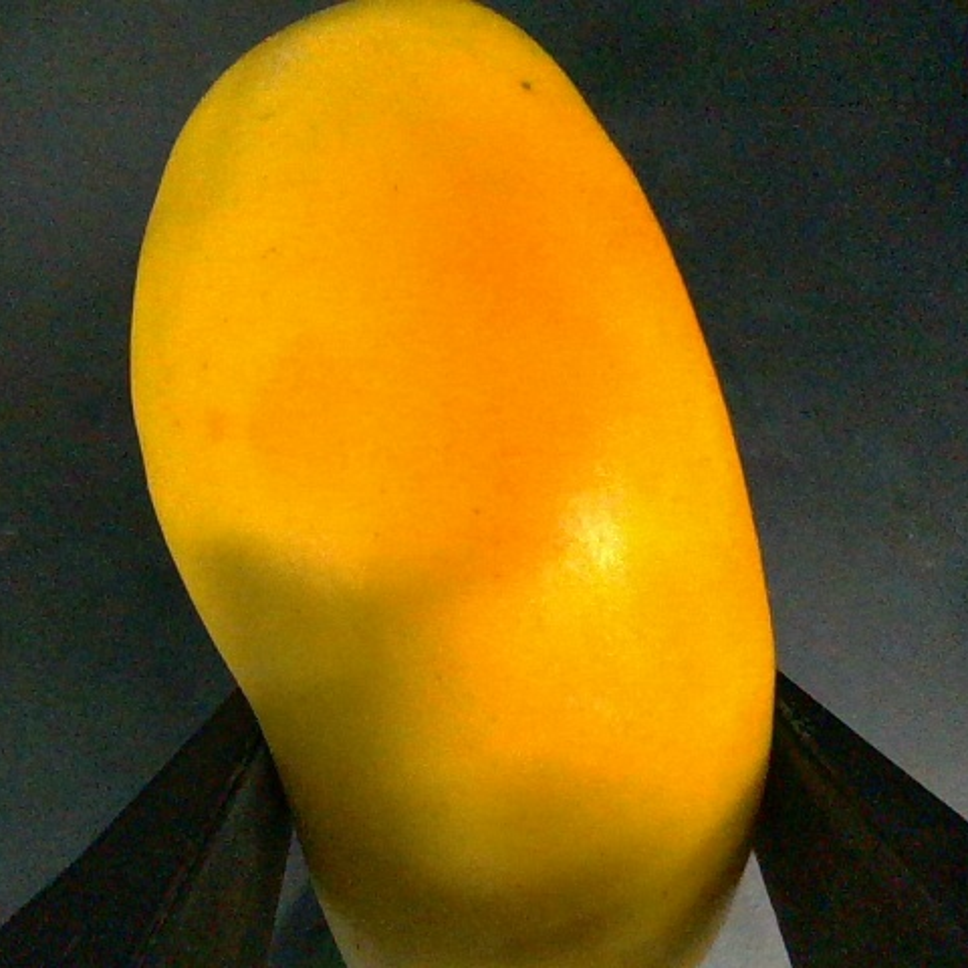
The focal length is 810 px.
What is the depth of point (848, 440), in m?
0.24
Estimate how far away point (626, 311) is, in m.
0.07
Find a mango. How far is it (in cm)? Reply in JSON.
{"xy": [444, 478], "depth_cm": 6.5}
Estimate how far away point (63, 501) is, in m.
0.26
